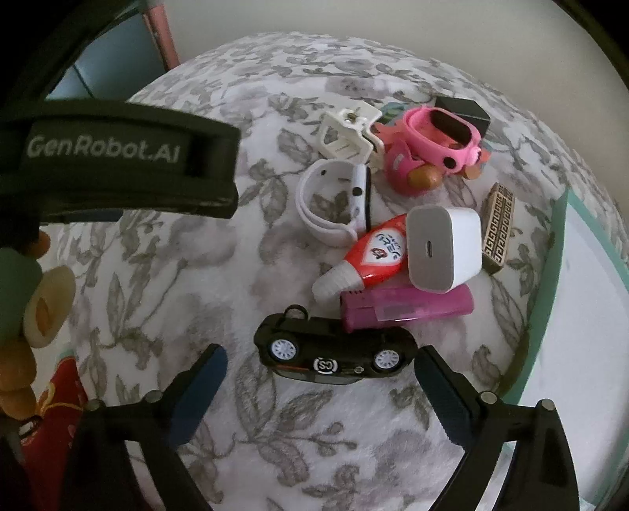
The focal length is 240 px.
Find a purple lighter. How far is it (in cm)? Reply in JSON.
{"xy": [405, 309], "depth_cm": 11.0}
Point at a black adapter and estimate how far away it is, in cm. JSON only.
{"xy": [464, 110], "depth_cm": 16.9}
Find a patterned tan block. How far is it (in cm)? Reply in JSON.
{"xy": [497, 232], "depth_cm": 13.1}
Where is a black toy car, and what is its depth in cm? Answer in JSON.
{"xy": [334, 355], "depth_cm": 9.9}
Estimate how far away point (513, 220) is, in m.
0.151
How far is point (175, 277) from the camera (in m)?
0.147
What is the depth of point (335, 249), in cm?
14.8
